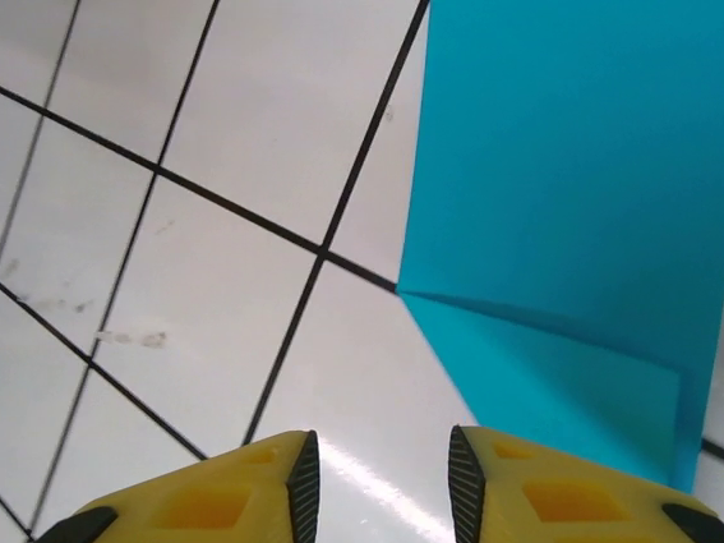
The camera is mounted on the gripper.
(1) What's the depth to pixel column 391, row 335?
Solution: It's about 175mm away.
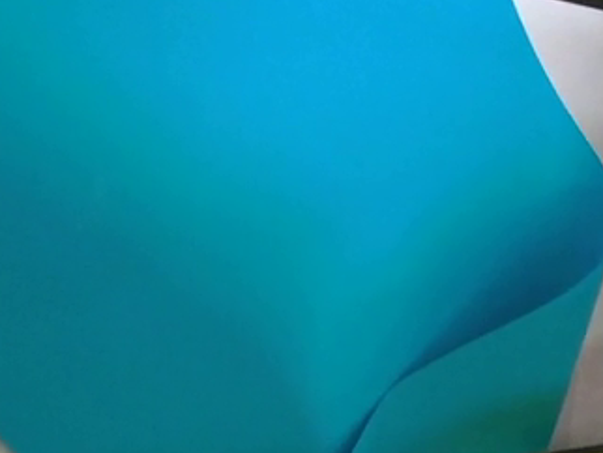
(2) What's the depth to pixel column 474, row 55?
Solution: It's about 113mm away.
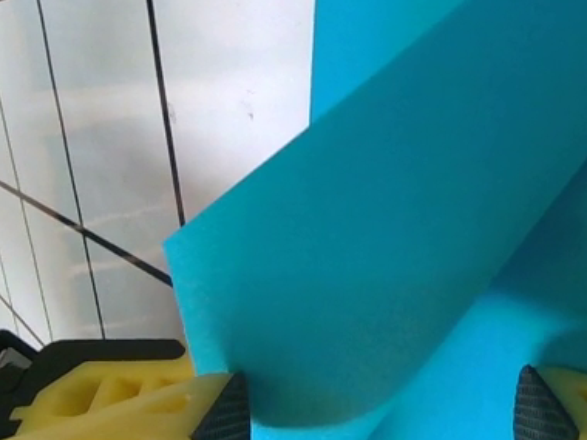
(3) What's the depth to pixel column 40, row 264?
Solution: It's about 350mm away.
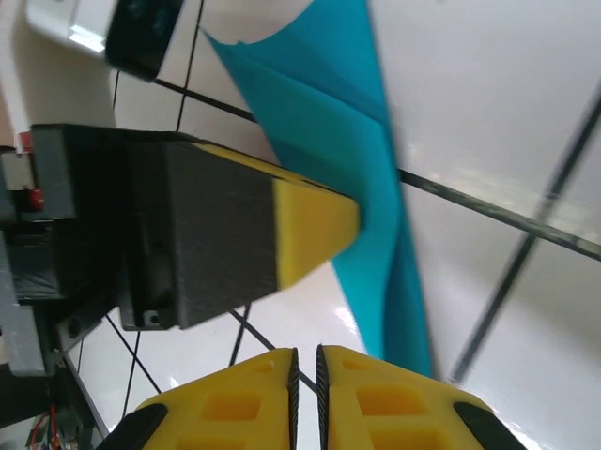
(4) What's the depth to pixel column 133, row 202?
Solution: It's about 117mm away.
